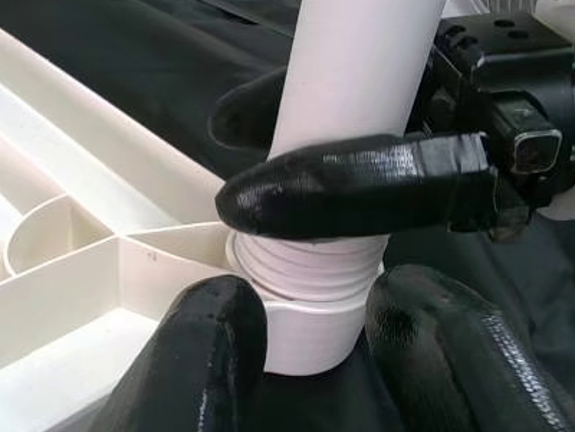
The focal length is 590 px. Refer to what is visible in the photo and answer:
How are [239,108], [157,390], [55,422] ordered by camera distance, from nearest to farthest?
[157,390] < [55,422] < [239,108]

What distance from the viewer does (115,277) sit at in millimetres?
190

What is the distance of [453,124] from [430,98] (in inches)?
0.52

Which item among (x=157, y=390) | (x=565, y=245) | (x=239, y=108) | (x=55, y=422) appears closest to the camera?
(x=157, y=390)

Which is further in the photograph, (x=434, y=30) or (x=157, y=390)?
(x=434, y=30)

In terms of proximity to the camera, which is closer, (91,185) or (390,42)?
(390,42)

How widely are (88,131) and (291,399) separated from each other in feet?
0.523

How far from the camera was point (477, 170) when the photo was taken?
0.145 m

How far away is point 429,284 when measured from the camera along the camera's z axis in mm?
84

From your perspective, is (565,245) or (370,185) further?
(565,245)

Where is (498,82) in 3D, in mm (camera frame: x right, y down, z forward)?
(53, -33, 152)

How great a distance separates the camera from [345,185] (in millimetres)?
141

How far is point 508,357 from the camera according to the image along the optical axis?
2.61 inches

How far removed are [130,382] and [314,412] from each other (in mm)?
148

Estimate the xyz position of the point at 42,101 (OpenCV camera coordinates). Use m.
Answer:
(-0.127, -0.059, 0.302)

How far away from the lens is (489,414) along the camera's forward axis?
0.061 meters

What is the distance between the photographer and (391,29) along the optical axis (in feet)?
0.467

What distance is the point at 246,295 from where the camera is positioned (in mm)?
94

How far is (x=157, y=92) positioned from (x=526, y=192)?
11.36 inches

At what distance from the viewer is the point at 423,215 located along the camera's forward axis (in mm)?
148

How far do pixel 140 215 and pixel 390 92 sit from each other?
0.445ft

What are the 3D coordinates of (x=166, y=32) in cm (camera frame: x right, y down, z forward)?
(-9.6, -14.4, 46.9)
